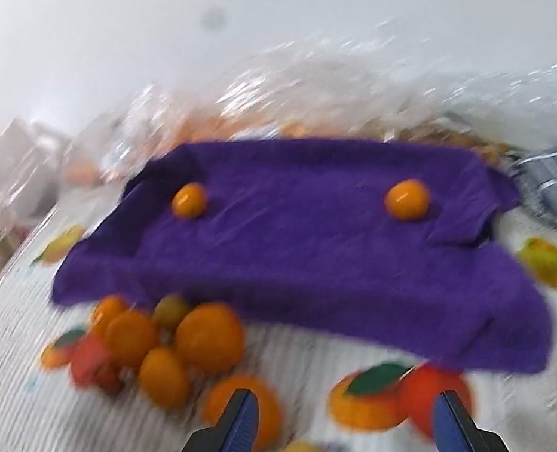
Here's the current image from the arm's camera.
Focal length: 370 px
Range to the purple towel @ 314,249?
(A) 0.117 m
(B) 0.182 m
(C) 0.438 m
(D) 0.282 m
(D) 0.282 m

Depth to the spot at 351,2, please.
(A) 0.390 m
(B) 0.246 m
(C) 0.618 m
(A) 0.390 m

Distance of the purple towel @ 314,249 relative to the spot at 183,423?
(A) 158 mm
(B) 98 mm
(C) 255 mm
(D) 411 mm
(A) 158 mm

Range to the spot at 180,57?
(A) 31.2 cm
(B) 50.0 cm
(B) 50.0 cm

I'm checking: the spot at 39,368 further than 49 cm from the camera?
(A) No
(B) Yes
(A) No

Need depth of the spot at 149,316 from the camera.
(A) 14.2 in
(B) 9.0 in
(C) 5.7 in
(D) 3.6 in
(B) 9.0 in

